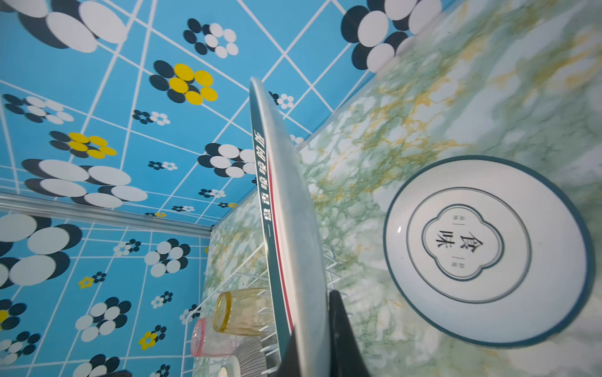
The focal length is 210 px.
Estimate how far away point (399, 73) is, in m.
0.380
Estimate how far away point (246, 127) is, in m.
0.535
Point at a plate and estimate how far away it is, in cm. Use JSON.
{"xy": [488, 241], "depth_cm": 22.6}
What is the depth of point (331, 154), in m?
0.456
